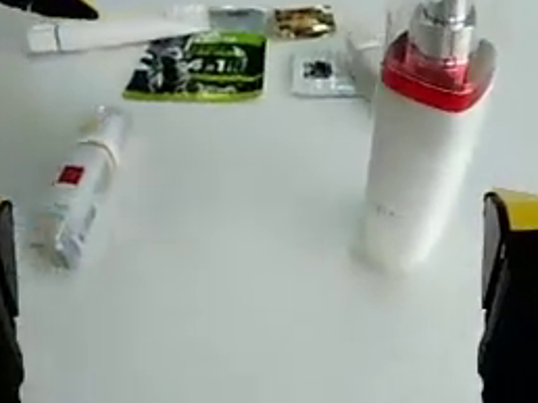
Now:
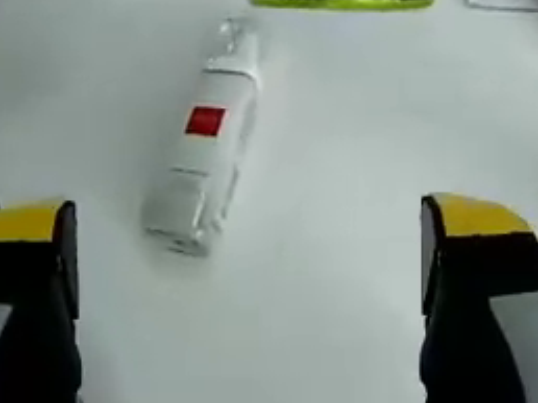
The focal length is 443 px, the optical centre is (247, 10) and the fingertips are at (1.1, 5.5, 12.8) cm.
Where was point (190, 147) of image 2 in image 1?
[59, 190]
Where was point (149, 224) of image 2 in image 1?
[31, 240]
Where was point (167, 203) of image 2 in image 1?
[41, 225]
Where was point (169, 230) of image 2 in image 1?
[42, 243]
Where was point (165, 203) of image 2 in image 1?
[40, 225]
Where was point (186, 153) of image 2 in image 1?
[55, 194]
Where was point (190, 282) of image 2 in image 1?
[60, 288]
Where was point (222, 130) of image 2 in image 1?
[81, 180]
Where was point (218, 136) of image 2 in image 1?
[78, 184]
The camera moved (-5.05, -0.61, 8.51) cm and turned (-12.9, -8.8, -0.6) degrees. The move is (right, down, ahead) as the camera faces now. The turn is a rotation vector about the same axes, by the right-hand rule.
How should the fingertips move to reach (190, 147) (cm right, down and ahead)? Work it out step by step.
Match in image 1: (59, 190)
Lens distortion: too large to triangulate
Depth ≈ 17.7 cm
Right of the camera ≈ -2.4 cm
Down from the camera ≈ 5.7 cm
From the fingertips = (right, down, depth) − fingertips = (-2.4, 5.7, 17.7) − (1.1, 5.5, 12.8) = (-3.5, 0.2, 4.9) cm
Between the fingers? no
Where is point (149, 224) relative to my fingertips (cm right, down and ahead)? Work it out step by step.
Match in image 1: (31, 240)
Lens distortion: too large to triangulate
Depth ≈ 15.5 cm
Right of the camera ≈ -3.8 cm
Down from the camera ≈ 8.3 cm
From the fingertips = (right, down, depth) − fingertips = (-3.8, 8.3, 15.5) − (1.1, 5.5, 12.8) = (-4.9, 2.8, 2.7) cm
Between the fingers? no
